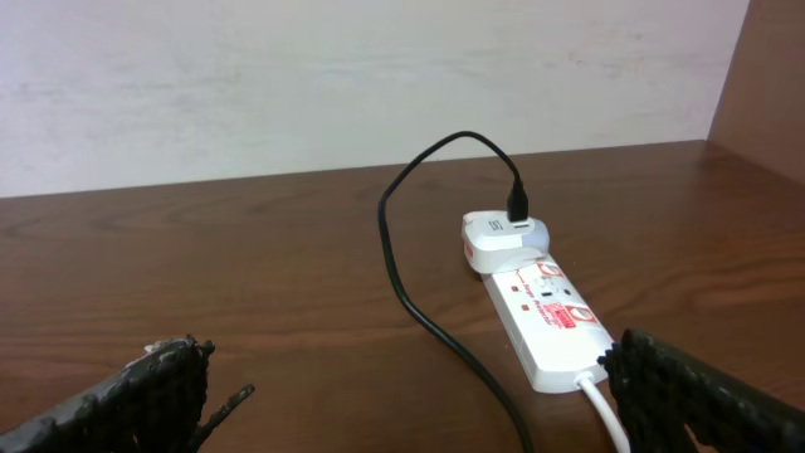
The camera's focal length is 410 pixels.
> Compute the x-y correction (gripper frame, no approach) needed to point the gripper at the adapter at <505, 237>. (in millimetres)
88 mm right, 81 mm down
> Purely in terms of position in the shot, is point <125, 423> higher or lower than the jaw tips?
lower
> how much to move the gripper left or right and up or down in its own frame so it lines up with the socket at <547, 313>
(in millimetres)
111 mm right, 117 mm down
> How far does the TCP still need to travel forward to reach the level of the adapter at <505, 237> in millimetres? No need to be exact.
237 mm
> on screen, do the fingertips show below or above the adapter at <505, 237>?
below
